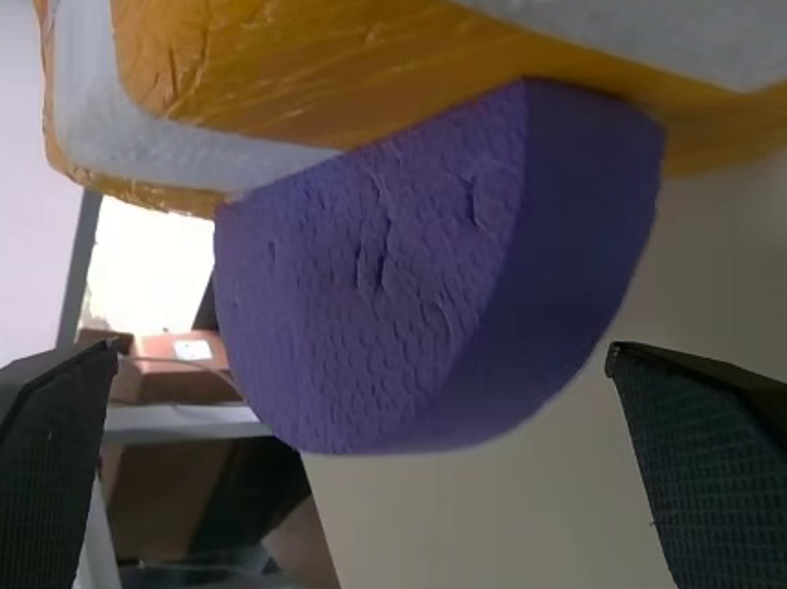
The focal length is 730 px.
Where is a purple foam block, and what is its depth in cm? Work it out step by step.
Position in the image: (435, 298)
Endpoints: (397, 133), (518, 423)
Size in the image = sqrt((518 - 397)**2 + (423 - 133)**2) = 314 px
True size ~ 4.4 cm
Distance from the camera = focal length * true size / size in the image = 730 * 4.4 / 314 = 10.2 cm
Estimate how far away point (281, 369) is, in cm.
13.7
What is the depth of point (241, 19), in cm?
6.9
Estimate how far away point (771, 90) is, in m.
0.087
